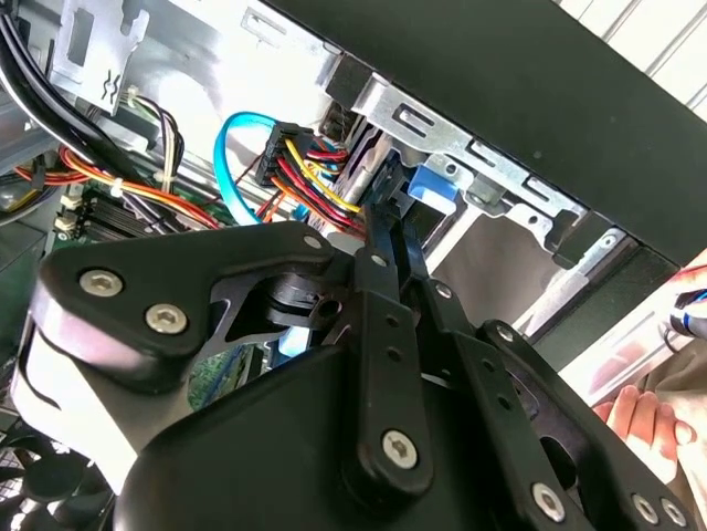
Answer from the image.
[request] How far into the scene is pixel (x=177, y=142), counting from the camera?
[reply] around 24 centimeters
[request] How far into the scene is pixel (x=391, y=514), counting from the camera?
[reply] around 6 centimeters
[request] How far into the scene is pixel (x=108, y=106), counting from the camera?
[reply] around 23 centimeters
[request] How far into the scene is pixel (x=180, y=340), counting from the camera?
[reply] around 7 centimeters
